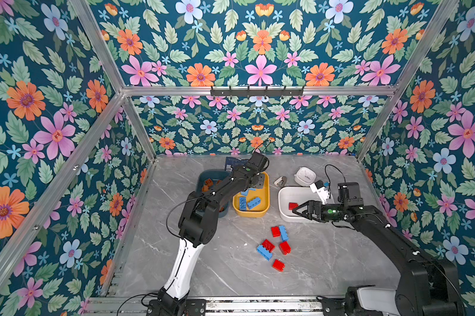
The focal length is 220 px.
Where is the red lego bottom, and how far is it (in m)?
(277, 264), 0.853 m
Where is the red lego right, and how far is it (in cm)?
(283, 246), 88.1 cm
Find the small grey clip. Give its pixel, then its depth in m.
(280, 182), 1.087 m
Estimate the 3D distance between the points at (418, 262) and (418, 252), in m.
0.032
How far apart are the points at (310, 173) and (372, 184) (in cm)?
35.4
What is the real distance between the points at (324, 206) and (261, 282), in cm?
36.9
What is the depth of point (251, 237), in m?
0.927
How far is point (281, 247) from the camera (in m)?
0.875
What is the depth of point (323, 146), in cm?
121.6
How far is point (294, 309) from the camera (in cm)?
76.5
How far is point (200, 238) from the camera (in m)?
0.583
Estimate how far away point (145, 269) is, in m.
0.846
